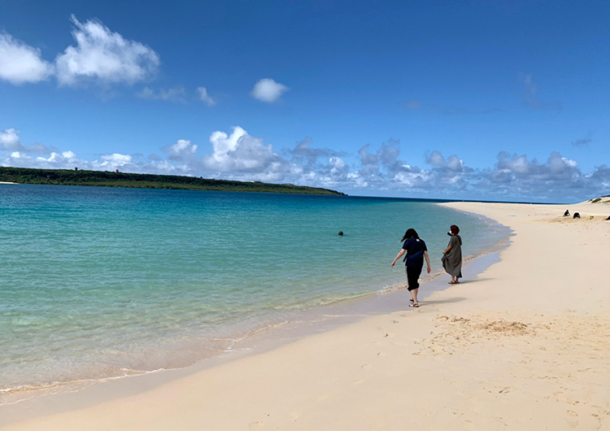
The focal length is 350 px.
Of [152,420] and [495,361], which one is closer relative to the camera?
[152,420]

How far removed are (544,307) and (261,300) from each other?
7473mm

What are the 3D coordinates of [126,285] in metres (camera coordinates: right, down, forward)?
(-5.84, 2.30, 11.49)

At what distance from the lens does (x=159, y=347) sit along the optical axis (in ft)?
23.0

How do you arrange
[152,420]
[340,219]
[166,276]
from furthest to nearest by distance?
[340,219]
[166,276]
[152,420]

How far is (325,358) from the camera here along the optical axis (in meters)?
6.29

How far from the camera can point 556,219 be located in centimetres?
3966

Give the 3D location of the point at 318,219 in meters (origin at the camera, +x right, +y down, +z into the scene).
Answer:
(1.71, 0.57, 44.81)

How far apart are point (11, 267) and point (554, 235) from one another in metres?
31.6

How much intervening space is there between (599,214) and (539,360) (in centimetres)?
5449

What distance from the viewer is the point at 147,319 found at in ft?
27.9

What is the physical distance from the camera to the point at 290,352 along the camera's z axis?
263 inches

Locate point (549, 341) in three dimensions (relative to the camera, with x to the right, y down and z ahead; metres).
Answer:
(4.50, 2.33, 6.46)

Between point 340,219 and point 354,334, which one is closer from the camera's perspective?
point 354,334

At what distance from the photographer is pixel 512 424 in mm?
4059

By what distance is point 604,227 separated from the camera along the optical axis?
2727 centimetres

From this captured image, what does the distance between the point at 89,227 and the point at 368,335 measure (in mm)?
27419

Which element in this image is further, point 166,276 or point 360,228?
point 360,228

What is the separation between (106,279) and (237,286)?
4.69 meters

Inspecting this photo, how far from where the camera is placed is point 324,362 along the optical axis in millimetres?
6109

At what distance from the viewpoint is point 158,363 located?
21.0 ft

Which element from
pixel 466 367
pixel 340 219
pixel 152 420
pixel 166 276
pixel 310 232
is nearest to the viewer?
pixel 152 420

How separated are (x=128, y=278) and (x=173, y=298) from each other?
323 cm
